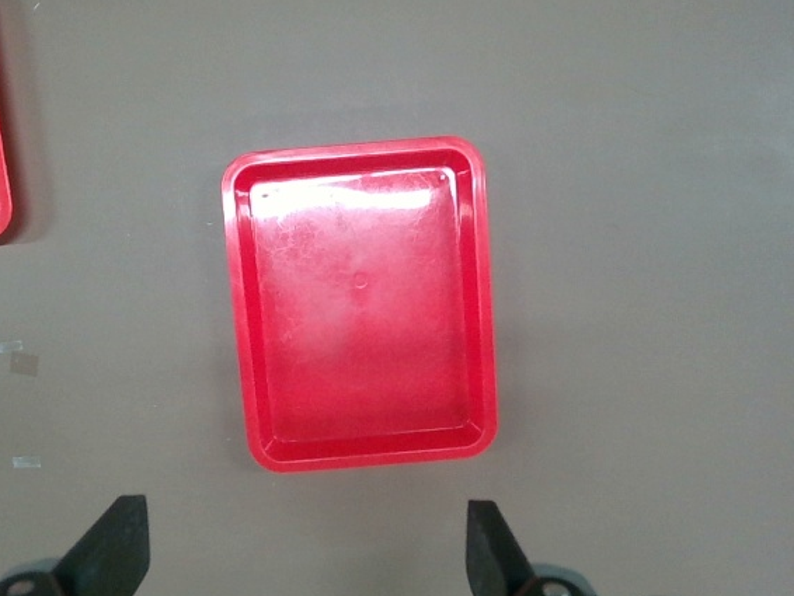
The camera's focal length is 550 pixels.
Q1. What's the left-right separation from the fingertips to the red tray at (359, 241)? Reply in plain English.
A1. Something like 1.0 inches to the right.

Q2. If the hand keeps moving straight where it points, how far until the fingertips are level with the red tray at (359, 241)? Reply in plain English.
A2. 16.6 inches from the fingertips.

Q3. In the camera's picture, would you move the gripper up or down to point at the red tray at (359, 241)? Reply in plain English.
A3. Needs to go up.

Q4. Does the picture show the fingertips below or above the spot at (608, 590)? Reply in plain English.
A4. The fingertips appear above the spot at (608, 590) in the picture.

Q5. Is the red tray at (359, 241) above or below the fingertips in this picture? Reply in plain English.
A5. In the picture, the red tray at (359, 241) is above the fingertips.

